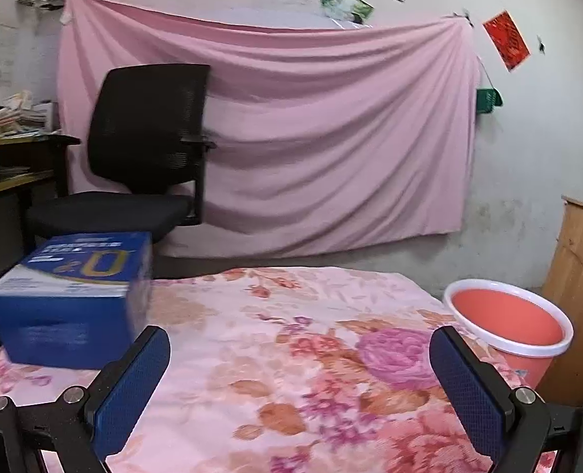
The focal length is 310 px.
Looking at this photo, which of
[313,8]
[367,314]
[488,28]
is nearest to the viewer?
[367,314]

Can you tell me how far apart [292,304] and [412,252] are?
1196 mm

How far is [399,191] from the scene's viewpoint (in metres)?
1.259

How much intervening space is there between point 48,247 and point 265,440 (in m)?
0.311

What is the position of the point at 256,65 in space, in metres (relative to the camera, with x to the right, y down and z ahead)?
(-0.130, -0.637, 1.017)

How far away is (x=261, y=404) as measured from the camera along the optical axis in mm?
204

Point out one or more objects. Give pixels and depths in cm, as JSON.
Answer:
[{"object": "pink floral cloth", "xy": [285, 384], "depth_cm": 22.9}, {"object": "black office chair", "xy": [145, 154], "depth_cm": 94.1}, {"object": "blue cardboard box", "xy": [75, 299], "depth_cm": 19.0}]

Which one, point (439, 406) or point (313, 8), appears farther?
point (313, 8)

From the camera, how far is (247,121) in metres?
1.092

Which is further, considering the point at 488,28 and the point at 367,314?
the point at 488,28

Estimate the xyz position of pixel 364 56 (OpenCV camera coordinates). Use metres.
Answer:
(0.294, -0.741, 1.082)

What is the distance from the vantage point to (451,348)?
8.7 centimetres

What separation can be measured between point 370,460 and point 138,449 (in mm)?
145

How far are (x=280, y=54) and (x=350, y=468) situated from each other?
1210mm

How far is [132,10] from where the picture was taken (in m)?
0.835

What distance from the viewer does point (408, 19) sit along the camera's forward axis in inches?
43.15

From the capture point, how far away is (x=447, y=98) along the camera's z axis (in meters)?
1.177

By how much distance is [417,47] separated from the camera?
1.113 metres
